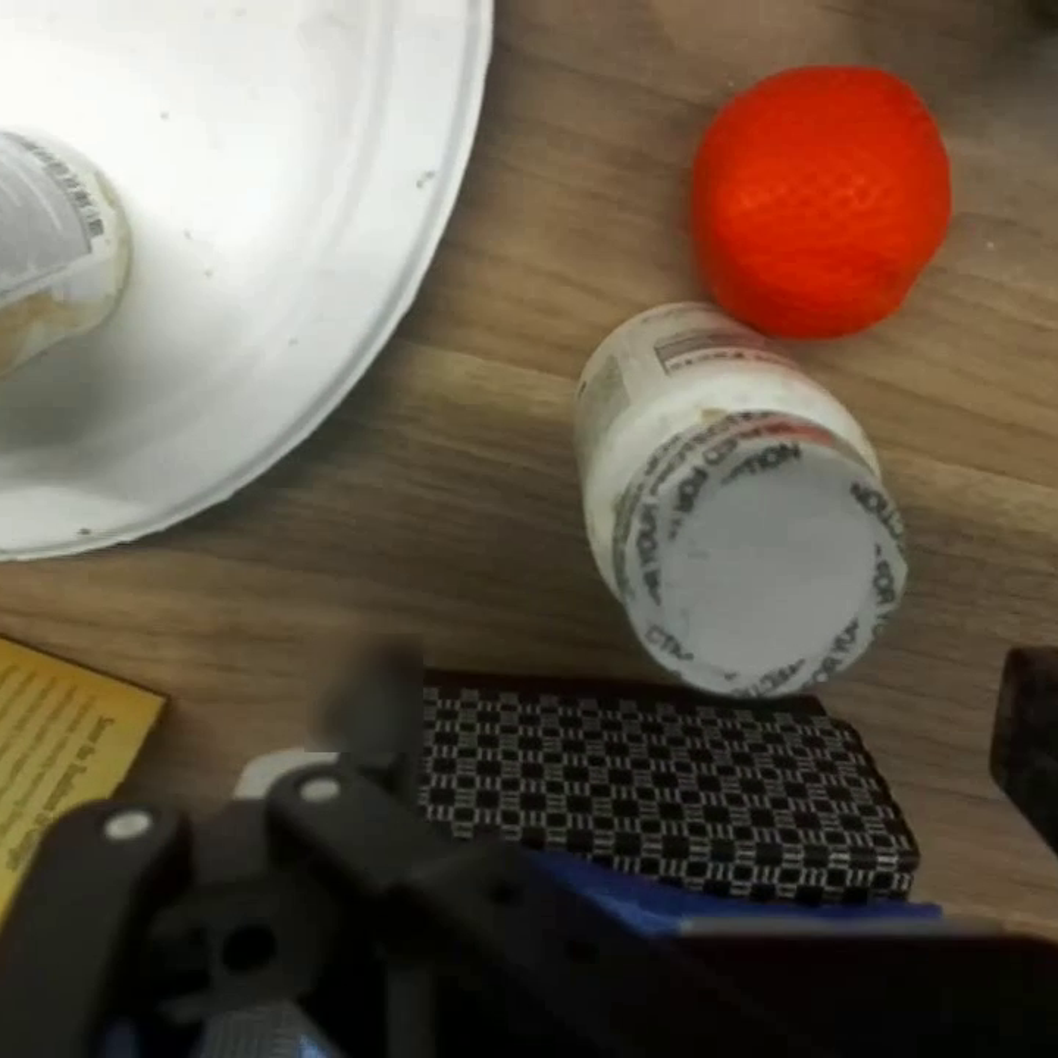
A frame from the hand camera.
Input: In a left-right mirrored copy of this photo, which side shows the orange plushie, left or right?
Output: left
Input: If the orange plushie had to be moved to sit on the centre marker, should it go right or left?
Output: left
